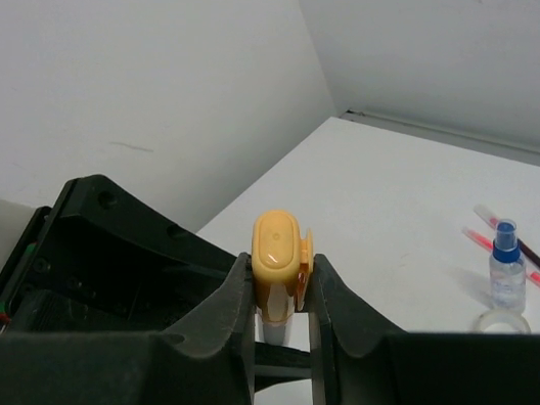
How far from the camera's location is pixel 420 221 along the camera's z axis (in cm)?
54.3

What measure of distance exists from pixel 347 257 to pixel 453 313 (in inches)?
6.26

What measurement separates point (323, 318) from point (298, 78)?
0.828m

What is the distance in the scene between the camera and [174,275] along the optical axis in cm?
18.3

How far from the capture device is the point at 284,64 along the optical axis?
837 millimetres

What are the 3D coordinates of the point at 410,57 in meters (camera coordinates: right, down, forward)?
(0.243, -0.250, 0.680)

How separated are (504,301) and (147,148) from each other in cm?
60.0

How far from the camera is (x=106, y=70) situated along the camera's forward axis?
650 millimetres

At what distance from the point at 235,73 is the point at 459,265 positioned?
537 mm

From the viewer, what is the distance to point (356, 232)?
575 millimetres

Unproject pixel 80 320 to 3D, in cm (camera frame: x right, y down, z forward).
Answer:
(-6.7, 4.2, 14.4)

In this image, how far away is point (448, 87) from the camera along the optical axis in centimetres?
65.7

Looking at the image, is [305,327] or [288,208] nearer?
[305,327]

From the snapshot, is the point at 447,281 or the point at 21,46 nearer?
the point at 447,281

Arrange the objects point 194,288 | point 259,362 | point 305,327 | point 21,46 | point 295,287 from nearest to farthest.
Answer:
point 295,287
point 259,362
point 194,288
point 305,327
point 21,46

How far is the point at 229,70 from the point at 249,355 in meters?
0.720

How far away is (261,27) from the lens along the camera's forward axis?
77.9 cm

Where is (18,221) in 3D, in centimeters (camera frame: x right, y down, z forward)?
(-9.7, 0.7, 16.0)

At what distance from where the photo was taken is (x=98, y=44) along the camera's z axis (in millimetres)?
633

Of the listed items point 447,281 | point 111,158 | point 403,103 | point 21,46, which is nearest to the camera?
point 447,281

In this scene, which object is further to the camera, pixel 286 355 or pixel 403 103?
pixel 403 103

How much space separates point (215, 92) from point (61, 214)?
64.7 centimetres

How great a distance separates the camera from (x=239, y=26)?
753 mm
